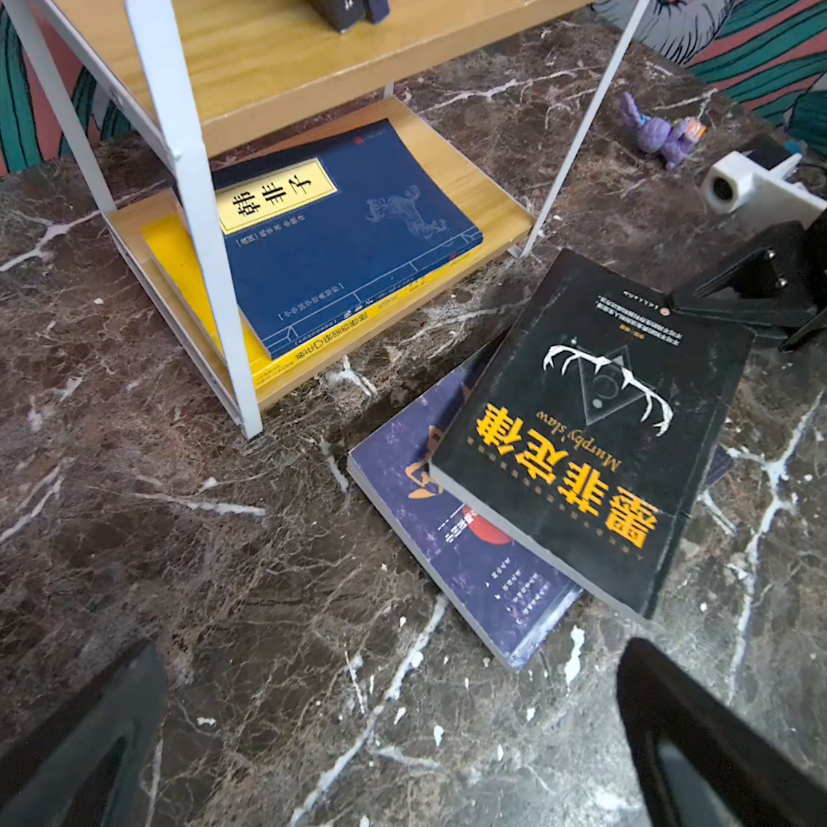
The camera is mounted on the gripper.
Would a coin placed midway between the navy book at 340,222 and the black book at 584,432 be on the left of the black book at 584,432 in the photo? Yes
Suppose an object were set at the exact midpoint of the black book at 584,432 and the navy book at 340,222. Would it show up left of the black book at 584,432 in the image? Yes
